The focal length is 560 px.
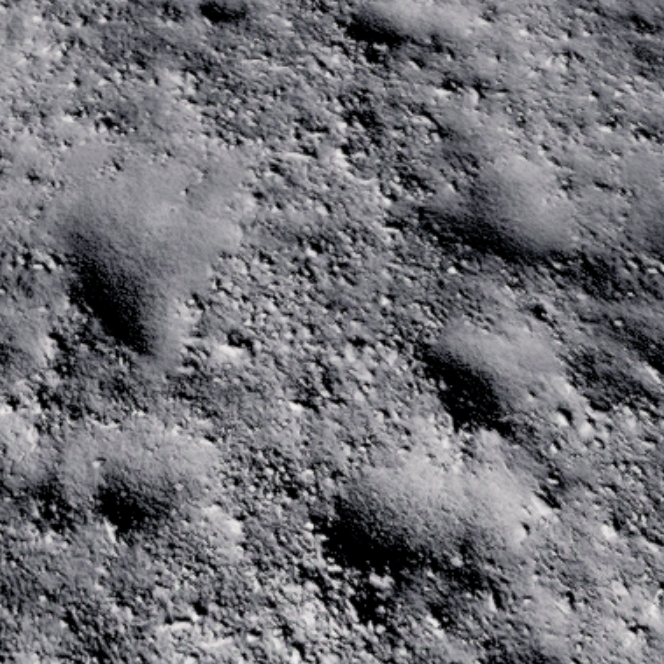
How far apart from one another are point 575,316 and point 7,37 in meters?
5.10

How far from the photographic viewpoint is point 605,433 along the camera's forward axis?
3127 mm

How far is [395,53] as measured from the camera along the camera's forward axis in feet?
15.4

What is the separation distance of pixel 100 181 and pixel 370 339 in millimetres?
2343

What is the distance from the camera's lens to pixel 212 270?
3917 millimetres

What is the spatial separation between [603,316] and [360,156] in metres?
2.12

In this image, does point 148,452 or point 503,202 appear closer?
point 148,452

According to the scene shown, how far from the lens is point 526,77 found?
14.6ft

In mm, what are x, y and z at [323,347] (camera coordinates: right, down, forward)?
(-27, 97, 3572)

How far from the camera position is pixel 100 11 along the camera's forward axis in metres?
5.15

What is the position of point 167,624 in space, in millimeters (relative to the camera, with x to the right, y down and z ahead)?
(-816, 1503, 3044)

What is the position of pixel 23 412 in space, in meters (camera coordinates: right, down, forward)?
(-1.79, 0.48, 3.63)

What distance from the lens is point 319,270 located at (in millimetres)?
3824

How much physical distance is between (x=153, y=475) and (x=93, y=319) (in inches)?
44.6

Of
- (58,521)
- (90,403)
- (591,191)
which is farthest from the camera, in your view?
(591,191)

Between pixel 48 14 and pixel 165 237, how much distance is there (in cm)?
265

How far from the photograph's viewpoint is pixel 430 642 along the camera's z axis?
2812 millimetres

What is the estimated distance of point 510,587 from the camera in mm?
2850

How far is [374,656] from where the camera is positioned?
283cm

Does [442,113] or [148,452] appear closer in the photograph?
[148,452]

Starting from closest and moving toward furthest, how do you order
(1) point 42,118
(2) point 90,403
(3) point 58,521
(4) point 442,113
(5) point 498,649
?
1. (5) point 498,649
2. (3) point 58,521
3. (2) point 90,403
4. (4) point 442,113
5. (1) point 42,118

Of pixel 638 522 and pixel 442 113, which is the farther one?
pixel 442 113

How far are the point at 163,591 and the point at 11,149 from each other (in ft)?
11.2
